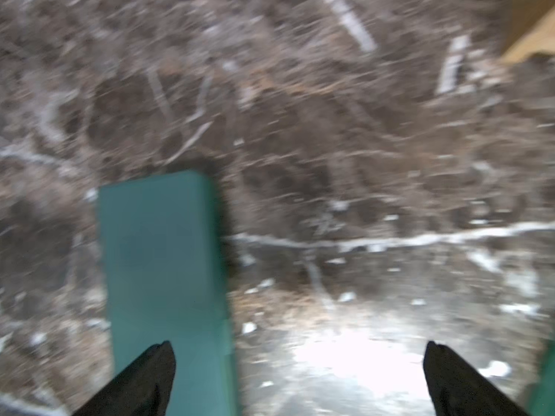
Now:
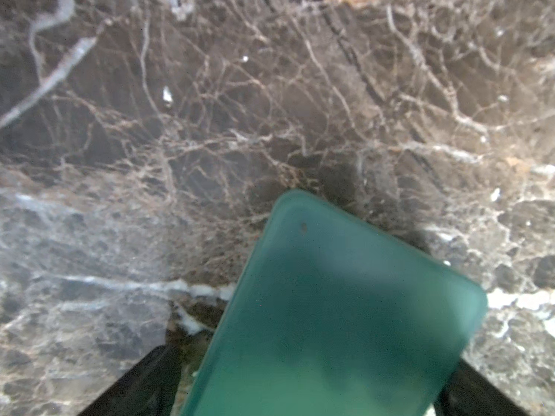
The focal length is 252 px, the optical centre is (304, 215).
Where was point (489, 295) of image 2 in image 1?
[423, 235]
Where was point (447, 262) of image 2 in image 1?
[392, 215]
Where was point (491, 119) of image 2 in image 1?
[402, 134]
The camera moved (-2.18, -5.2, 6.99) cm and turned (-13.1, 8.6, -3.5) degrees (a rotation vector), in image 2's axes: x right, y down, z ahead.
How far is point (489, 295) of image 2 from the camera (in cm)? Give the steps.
Match in image 1: (423, 235)
Lens distortion: small
Without the rotation = (423, 235) rotated by (13.1, -8.6, 3.5) degrees = (380, 183)
Parallax in y = 183 − 295 = -112 px
Pixels from centre = 183 − 215 = -32 px
Depth = (focal length × move down − pixels from centre × move ahead) ÷ parallax = (252 × (-5.2) − (-32) × 6.99) ÷ (-112) = (-1310.4 − (-223.68)) ÷ (-112) = -1086.72 ÷ (-112) = 9.7 cm
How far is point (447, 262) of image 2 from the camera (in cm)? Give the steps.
Match in image 1: (392, 215)
Lens distortion: small
Without the rotation = (392, 215) rotated by (13.1, -8.6, 3.5) degrees = (354, 162)
Parallax in y = 162 − 262 = -100 px
Pixels from centre = 162 − 215 = -53 px
Depth = (focal length × move down − pixels from centre × move ahead) ÷ parallax = (252 × (-5.2) − (-53) × 6.99) ÷ (-100) = (-1310.4 − (-370.47)) ÷ (-100) = -939.93 ÷ (-100) = 9.4 cm
